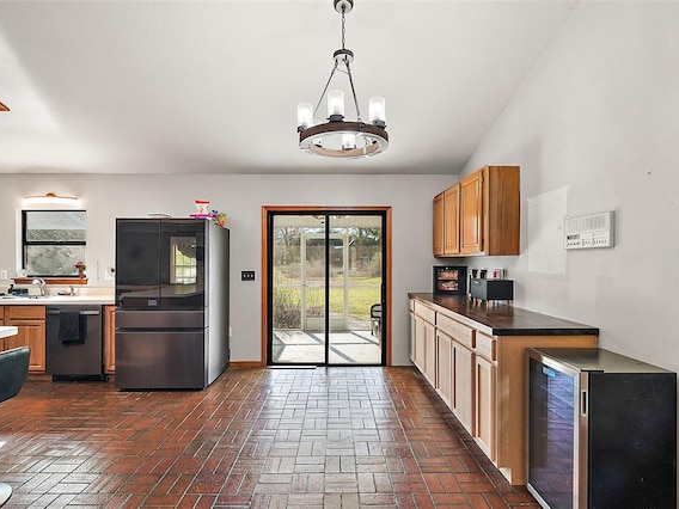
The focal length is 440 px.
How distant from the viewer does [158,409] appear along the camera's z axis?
3905 mm

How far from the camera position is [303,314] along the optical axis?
17.9ft

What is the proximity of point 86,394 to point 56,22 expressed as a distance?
3.30 meters

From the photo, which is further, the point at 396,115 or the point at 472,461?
the point at 396,115

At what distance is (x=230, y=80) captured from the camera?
11.8ft

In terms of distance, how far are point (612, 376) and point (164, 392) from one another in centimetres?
396

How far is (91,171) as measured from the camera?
525 centimetres

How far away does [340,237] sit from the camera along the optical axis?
5461 mm

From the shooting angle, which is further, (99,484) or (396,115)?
(396,115)

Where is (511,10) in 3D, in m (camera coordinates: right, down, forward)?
(1.13, -1.61, 2.89)

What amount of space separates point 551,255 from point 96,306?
4.41m

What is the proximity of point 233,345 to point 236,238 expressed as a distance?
1.32 meters

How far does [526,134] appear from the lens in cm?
354

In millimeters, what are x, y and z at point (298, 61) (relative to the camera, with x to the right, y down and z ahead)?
(-317, -1479, 3348)

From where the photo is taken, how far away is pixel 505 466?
8.41ft

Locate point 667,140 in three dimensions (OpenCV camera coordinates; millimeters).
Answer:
(1524, -531, 2040)

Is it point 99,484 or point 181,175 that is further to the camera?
point 181,175

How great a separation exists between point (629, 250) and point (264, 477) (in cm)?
244

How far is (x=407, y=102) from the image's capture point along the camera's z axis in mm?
3878

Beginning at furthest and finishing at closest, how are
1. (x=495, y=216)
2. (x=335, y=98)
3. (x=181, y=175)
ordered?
(x=181, y=175), (x=495, y=216), (x=335, y=98)

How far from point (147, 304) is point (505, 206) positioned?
352 cm

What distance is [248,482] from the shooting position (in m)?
2.62

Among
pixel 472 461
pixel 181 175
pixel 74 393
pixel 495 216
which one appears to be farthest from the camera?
pixel 181 175
